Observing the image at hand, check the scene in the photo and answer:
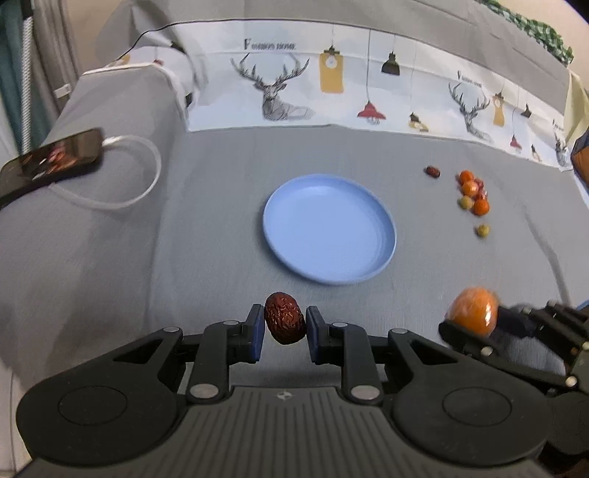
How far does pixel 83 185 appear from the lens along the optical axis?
8.95 inches

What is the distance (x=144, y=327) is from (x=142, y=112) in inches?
11.92

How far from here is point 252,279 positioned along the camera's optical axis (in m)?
0.355

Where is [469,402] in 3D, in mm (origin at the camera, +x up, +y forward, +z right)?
(-37, 45, 42)

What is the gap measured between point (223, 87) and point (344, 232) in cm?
44.9

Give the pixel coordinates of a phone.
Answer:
[55,156]

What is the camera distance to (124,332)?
0.772 ft

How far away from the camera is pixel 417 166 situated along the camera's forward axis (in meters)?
0.527

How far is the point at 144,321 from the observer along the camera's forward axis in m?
0.280

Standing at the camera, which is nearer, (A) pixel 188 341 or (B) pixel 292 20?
(A) pixel 188 341

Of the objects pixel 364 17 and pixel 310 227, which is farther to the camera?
pixel 364 17

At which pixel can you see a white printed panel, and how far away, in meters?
(331, 92), 0.600 meters

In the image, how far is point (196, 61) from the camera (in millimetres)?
497

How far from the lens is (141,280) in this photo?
29.2 cm

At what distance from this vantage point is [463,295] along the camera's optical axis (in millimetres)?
164

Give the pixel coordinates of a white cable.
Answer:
(159, 164)

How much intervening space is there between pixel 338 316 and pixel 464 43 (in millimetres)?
841

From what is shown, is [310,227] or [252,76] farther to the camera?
[252,76]

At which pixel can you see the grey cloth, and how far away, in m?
(206, 228), 0.394 m

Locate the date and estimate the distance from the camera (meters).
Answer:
[284, 318], 0.136 meters

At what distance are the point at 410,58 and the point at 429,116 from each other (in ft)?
0.573

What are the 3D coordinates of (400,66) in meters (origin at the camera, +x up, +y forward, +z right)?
(0.478, 0.569, 0.303)

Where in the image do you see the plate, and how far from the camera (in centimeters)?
(330, 228), 40.7 centimeters
